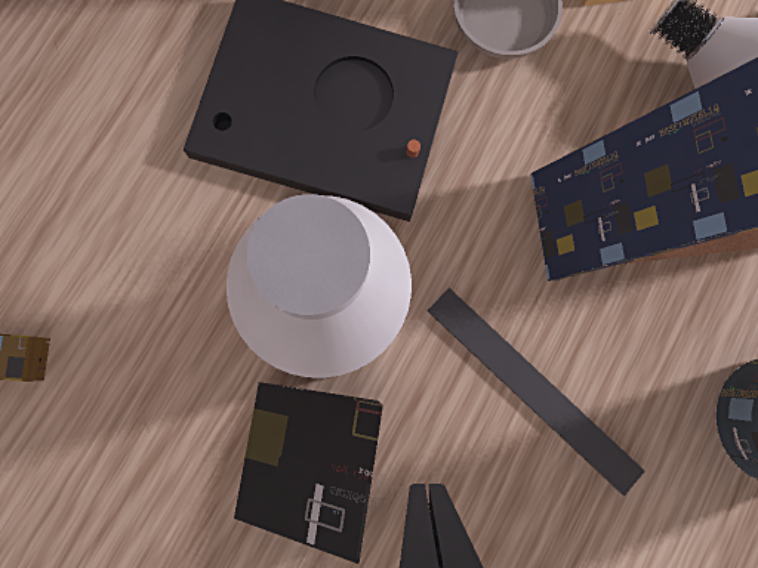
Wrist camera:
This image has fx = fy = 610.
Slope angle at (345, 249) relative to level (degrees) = 0
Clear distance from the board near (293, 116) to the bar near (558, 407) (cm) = 4
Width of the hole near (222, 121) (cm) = 1
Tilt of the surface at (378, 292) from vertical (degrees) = 27
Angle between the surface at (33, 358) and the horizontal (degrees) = 89
